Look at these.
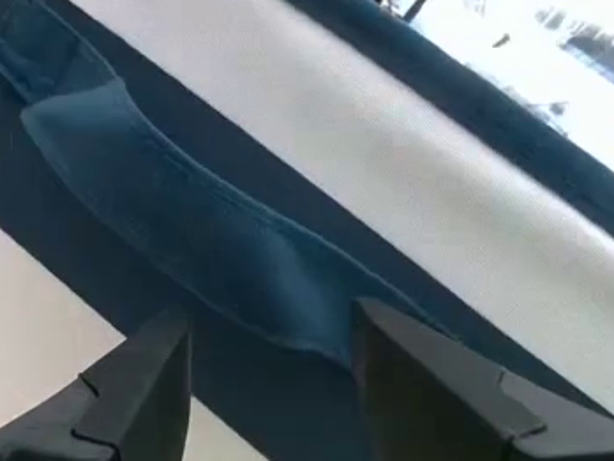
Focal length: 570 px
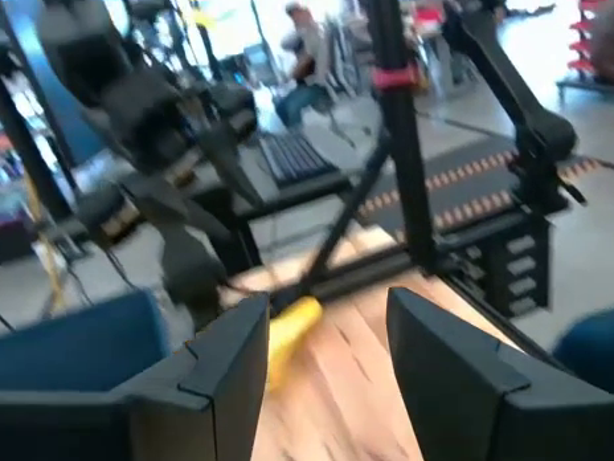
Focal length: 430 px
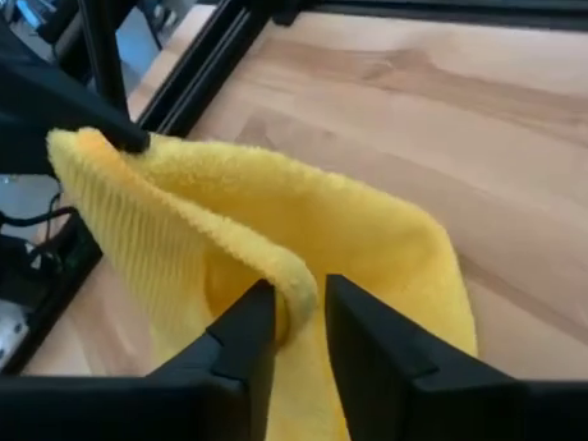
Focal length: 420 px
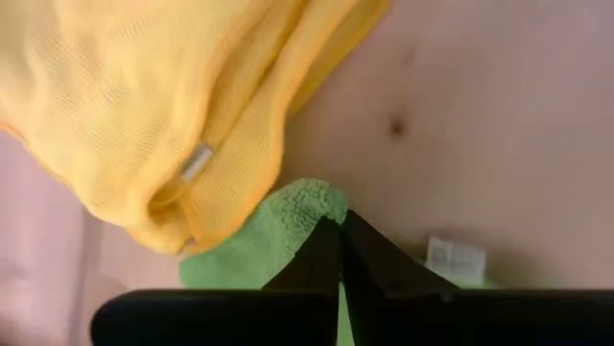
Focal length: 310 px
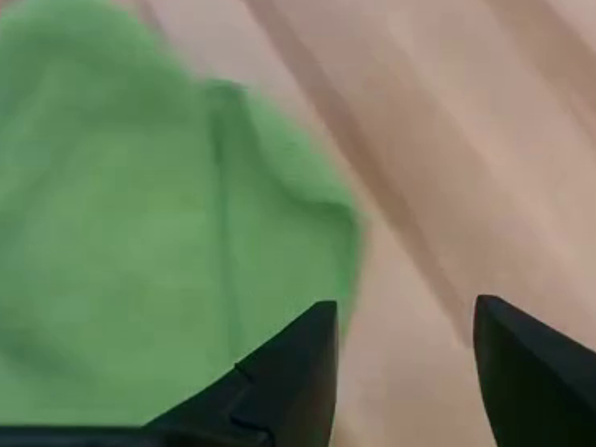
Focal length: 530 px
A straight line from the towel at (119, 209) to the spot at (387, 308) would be eleven centimetres long.
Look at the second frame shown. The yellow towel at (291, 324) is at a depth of sixty-three centimetres.
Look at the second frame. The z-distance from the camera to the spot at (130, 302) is thirty-five centimetres.
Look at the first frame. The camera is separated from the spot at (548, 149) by thirteen centimetres.
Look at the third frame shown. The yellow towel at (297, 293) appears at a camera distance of ten centimetres.
